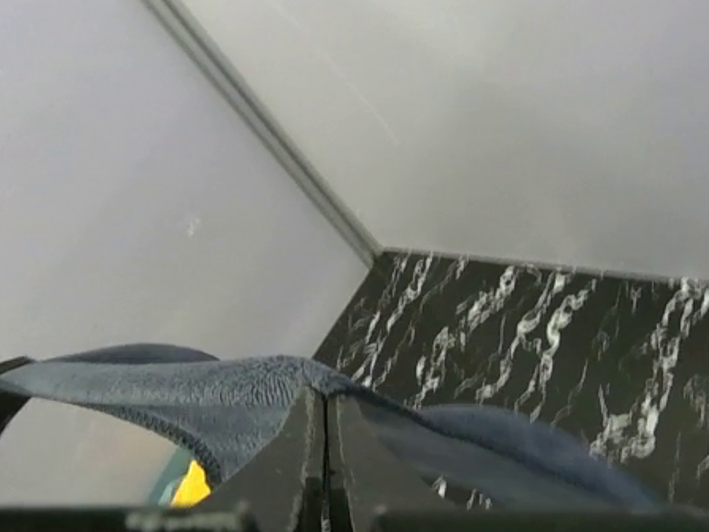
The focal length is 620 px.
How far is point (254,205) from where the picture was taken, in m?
0.96 metres
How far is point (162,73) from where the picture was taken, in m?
0.84 metres
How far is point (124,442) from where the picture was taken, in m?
0.86 metres
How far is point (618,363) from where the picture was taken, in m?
0.69 metres
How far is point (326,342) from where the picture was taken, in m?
1.01 metres
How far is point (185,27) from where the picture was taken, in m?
0.84 metres
